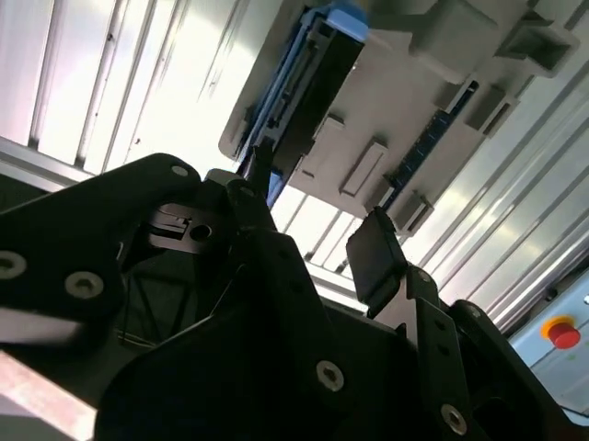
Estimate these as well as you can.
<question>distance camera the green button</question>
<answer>This image doesn't seem to have a green button in it.</answer>
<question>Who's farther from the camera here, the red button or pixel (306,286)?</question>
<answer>the red button</answer>
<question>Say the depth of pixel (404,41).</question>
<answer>~28.6 cm</answer>
